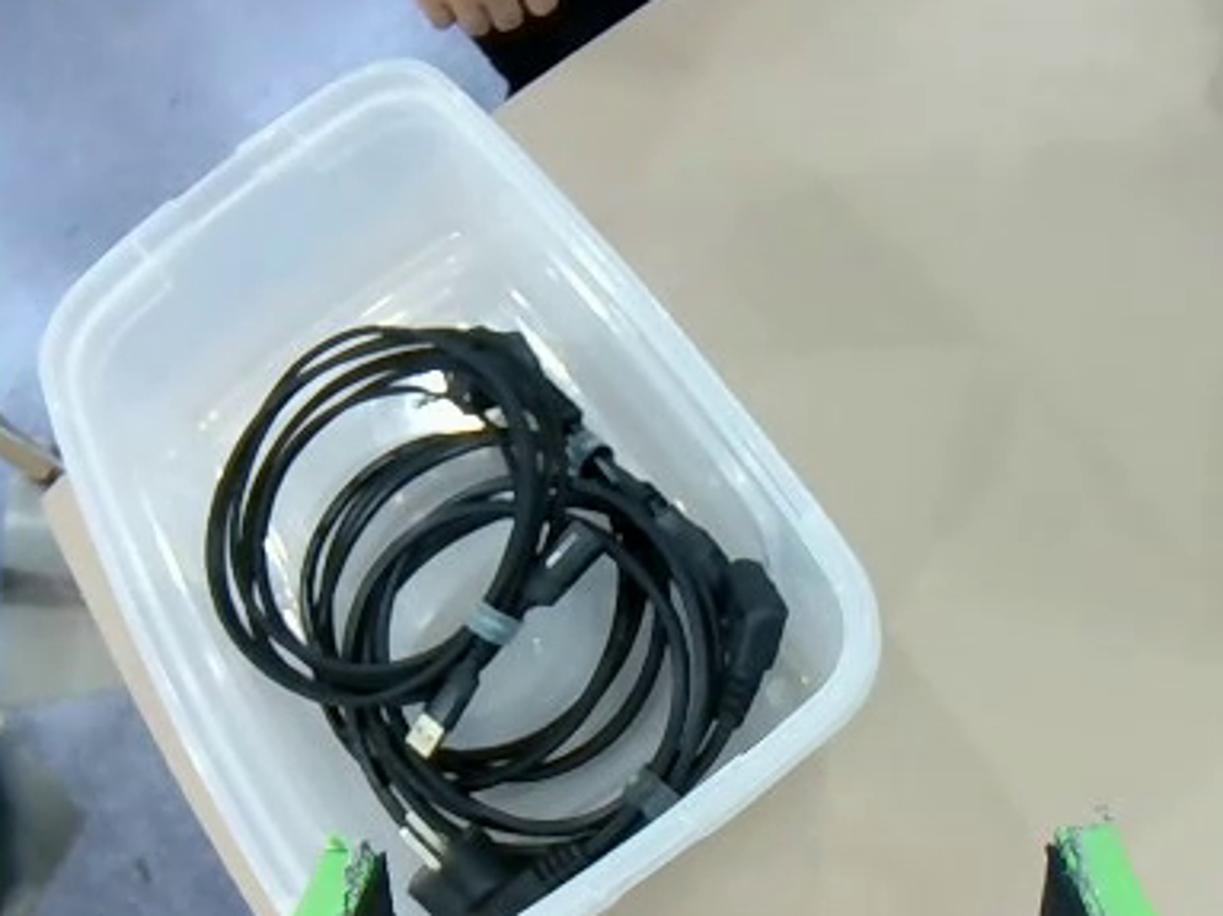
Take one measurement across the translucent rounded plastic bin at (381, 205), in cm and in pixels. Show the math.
Physical span ≈ 21.2 cm
Edge pixels: (173, 716), (681, 335)
Span in pixels = √((681 − 173)² + (716 − 335)²) = 635 px
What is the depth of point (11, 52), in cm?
200.7
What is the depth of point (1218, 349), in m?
0.468
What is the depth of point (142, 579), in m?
0.378
